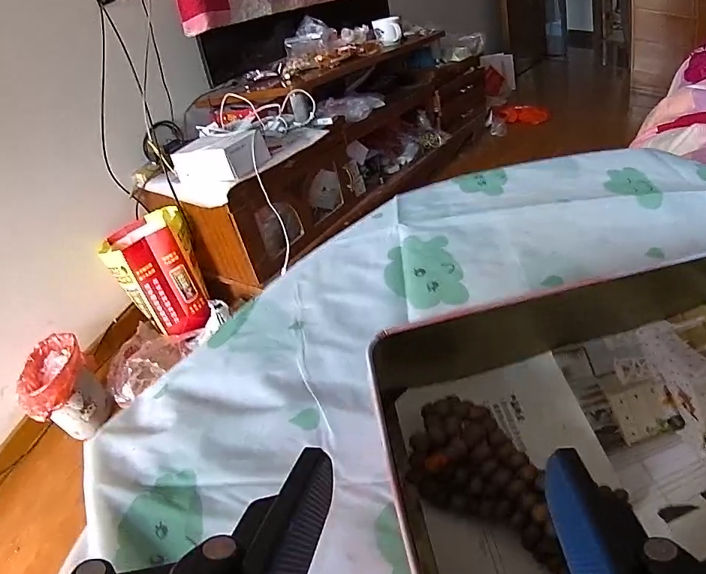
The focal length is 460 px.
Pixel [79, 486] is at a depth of 0.98m.
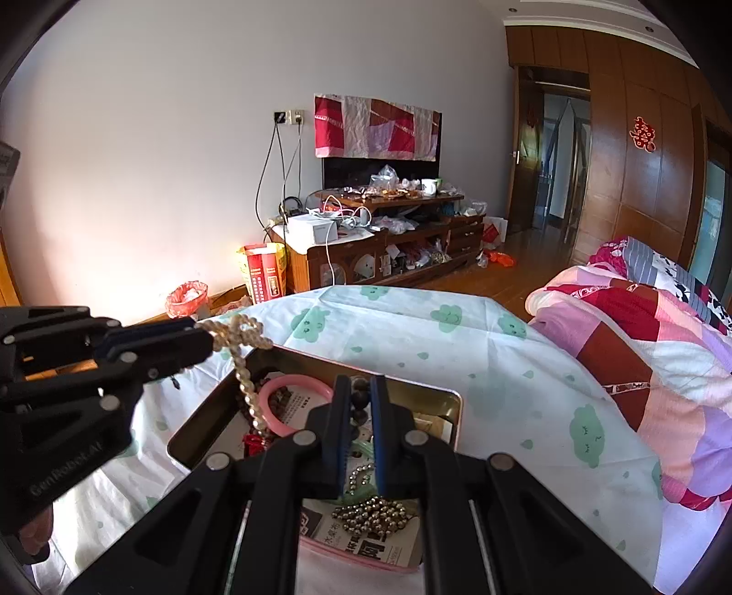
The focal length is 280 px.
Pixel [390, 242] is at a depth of 1.42m.
